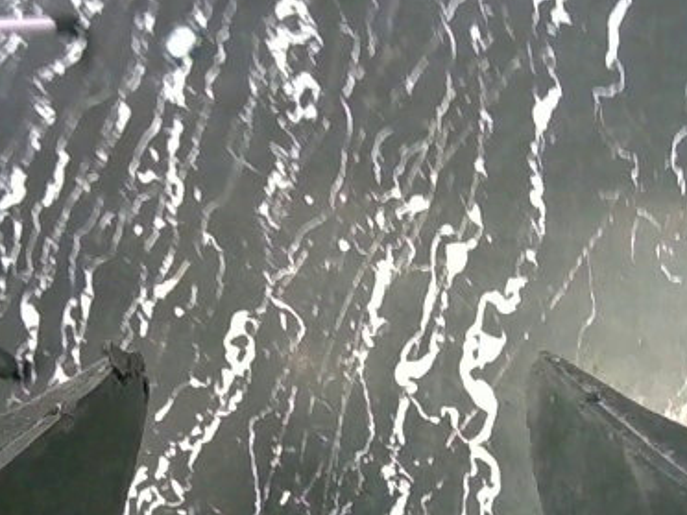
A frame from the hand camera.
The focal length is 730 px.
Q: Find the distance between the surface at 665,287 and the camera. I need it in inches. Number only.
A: 15.2
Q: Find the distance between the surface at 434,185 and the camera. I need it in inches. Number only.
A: 18.6
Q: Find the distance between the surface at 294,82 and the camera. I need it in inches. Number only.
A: 22.1
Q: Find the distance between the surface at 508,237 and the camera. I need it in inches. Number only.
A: 17.2
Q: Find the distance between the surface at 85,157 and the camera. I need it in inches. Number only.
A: 25.3
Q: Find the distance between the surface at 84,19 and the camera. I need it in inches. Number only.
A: 28.4
